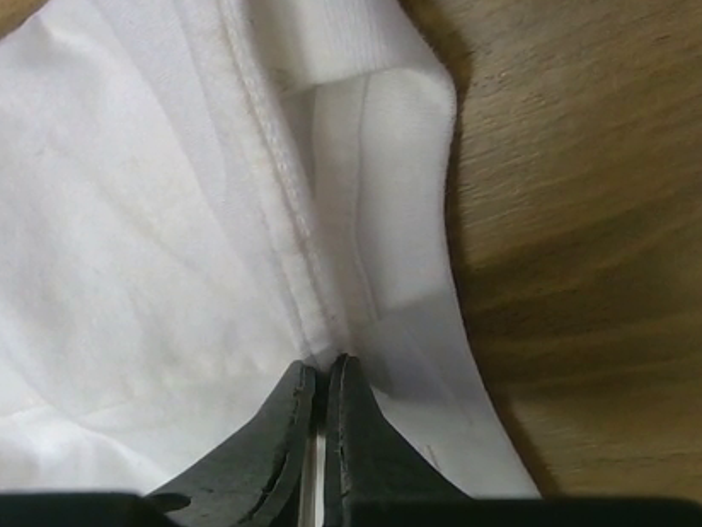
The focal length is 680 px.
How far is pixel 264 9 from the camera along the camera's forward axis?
122mm

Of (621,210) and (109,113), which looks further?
(109,113)

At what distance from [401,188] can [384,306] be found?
0.082ft

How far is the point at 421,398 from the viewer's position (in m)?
0.144

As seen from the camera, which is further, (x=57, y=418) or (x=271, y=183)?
(x=57, y=418)

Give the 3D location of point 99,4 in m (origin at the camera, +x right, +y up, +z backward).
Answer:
(-0.051, 0.052, -0.136)

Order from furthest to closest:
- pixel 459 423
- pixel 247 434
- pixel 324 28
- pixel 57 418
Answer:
1. pixel 57 418
2. pixel 459 423
3. pixel 324 28
4. pixel 247 434

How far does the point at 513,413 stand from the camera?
0.470 feet

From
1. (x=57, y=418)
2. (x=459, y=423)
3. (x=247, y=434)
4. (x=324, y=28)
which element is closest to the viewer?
(x=247, y=434)

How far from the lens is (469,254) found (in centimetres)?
13.4

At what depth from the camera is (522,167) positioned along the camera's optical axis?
0.123 m

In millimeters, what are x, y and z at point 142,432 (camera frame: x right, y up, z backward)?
(-54, -44, -173)

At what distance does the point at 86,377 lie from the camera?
0.171 meters

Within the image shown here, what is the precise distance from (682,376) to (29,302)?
0.492 feet

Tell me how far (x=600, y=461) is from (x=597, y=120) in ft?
0.231

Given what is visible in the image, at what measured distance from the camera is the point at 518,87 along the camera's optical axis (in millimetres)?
118

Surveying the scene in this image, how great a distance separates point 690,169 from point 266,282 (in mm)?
81

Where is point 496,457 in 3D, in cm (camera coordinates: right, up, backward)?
(3.2, -4.2, -14.5)

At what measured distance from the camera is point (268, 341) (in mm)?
149

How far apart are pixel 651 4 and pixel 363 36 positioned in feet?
0.150

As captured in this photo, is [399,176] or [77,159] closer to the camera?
[399,176]

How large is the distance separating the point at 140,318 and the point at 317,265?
54 millimetres

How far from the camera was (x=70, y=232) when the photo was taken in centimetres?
16.3
